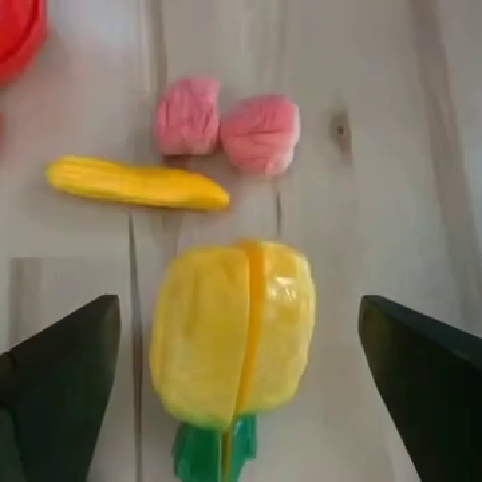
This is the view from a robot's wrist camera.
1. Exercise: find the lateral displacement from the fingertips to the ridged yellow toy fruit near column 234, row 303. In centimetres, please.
0.3 left
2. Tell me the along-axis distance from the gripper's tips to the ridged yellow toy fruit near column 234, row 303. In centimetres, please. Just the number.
1.2
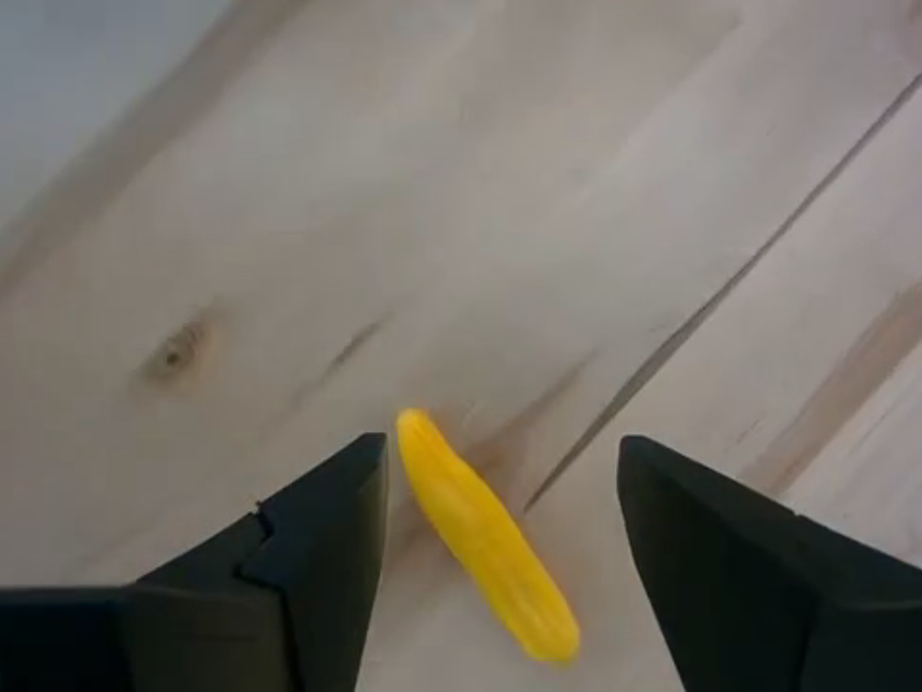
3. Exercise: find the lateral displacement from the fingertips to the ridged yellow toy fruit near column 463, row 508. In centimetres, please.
0.7 left
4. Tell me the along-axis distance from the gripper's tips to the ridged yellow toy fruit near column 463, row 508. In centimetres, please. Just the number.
2.0
